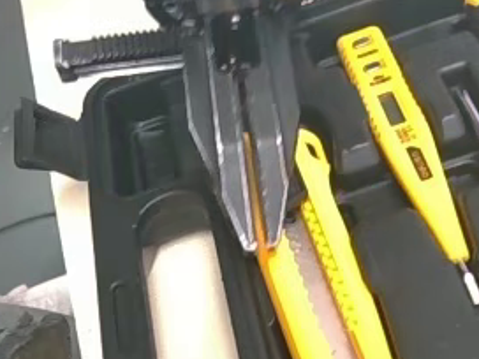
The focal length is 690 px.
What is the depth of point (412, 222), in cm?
21.6
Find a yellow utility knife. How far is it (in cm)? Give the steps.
Location: (323, 300)
Opposite edges: (285, 337), (375, 307)
Size in the image = sqrt((375 - 285)^2 + (337 - 307)^2) = 95 px
True size ≈ 2.8 cm
Depth = focal length * true size / size in the image = 690 * 2.8 / 95 = 20.3 cm
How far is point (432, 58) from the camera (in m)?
0.25
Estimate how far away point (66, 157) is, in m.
0.25
